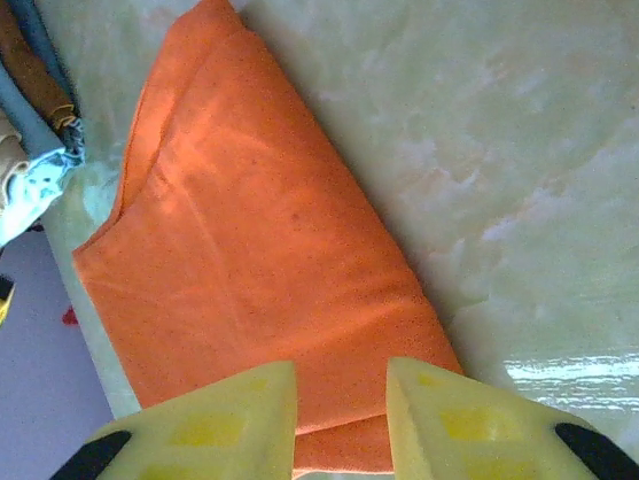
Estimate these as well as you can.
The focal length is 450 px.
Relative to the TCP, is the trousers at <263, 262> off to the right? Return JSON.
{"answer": false}
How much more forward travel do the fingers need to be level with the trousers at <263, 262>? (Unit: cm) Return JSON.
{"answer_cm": 14.9}
